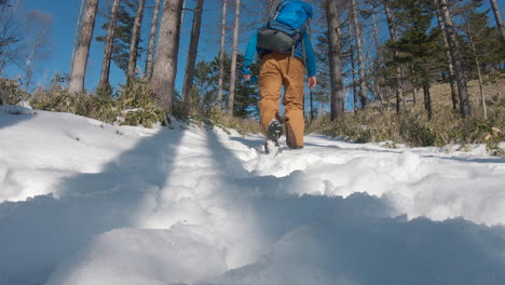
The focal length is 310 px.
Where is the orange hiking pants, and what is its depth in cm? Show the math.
Pixel: (292, 94)
Edge pixels: (276, 53), (290, 147)
Size in pixels = √((290 − 276)² + (147 − 53)²) = 95 px
Actual size ≈ 83.5 cm
Depth = focal length × actual size / size in pixels = 310 × 83.5 / 95 = 272.5 cm
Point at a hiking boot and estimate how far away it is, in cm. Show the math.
Pixel: (273, 135)
Edge pixels: (268, 152), (276, 120)
Size in pixels = √((276 − 268)² + (152 − 120)²) = 33 px
Actual size ≈ 26.9 cm
Depth = focal length × actual size / size in pixels = 310 × 26.9 / 33 = 252.7 cm
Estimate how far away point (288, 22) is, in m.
2.681
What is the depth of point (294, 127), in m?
2.748
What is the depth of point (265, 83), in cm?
272.2
